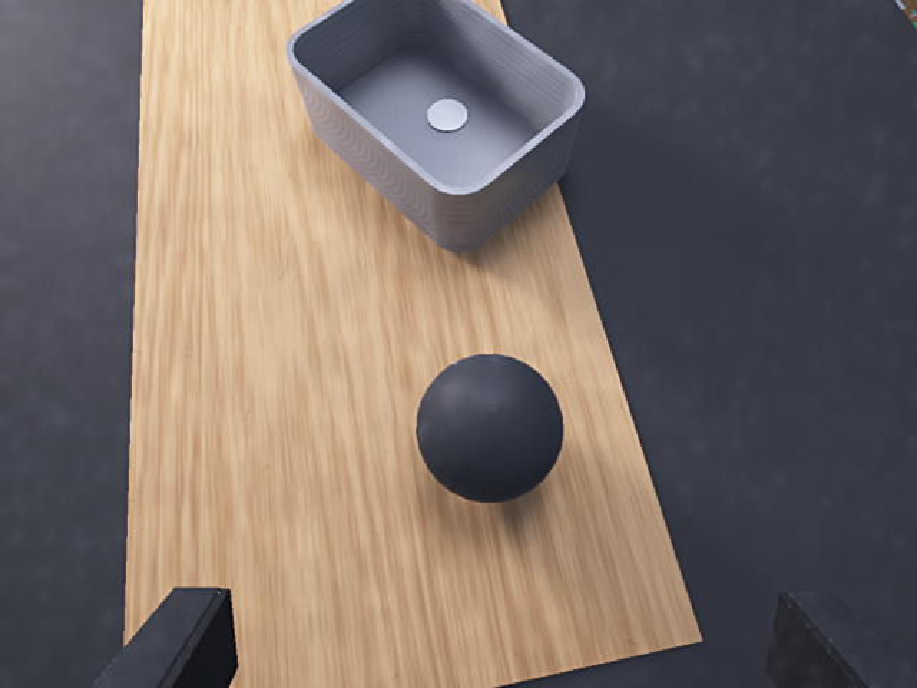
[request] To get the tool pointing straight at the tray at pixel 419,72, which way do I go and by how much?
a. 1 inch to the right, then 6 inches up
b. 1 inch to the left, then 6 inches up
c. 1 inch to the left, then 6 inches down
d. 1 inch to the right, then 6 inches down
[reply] b.
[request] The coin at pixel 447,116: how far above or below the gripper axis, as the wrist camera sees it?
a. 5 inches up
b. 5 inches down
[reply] a.
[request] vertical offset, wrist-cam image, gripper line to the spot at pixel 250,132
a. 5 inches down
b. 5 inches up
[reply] b.
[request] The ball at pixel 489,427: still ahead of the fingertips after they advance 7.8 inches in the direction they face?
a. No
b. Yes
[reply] a.
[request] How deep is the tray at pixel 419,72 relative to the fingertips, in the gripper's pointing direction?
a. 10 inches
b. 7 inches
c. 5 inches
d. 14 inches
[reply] a.
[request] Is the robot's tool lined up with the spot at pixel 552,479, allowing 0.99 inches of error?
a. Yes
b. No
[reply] b.
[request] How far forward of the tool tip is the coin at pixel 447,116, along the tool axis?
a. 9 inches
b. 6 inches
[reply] a.
